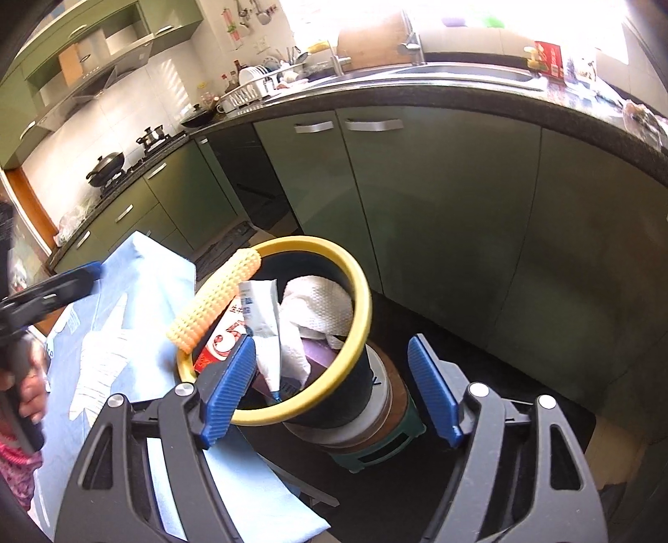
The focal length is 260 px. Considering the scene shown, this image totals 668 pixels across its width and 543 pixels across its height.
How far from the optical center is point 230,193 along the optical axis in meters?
1.532

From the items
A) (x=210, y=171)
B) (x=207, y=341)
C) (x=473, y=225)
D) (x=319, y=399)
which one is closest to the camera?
(x=319, y=399)

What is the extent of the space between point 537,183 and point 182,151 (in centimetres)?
169.6

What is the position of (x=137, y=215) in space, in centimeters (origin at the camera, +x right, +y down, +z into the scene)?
(-119.3, -35.5, 122.6)

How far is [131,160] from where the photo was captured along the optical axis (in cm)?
134.6

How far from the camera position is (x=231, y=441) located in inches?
8.47

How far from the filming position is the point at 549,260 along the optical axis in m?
0.328

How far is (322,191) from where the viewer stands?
2.438ft

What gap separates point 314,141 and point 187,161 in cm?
117.8

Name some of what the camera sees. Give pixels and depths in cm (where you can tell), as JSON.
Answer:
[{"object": "orange sponge", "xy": [215, 305], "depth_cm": 25.2}, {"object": "sink", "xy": [459, 69], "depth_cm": 45.5}, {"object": "light blue cloth", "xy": [138, 318], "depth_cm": 25.7}, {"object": "red carton", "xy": [221, 341], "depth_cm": 25.3}, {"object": "green stool", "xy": [378, 447], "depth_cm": 44.5}, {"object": "wok", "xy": [107, 169]}]

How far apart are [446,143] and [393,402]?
481 millimetres

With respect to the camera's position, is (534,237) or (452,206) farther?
(452,206)

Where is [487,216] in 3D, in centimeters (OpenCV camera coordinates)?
(27.8, -10.2, 38.8)

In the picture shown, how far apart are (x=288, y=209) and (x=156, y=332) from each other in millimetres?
820

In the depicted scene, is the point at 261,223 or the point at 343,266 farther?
the point at 261,223

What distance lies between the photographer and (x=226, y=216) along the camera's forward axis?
5.505 ft

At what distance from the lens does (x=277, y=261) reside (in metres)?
0.344

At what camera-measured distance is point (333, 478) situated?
23.72 inches
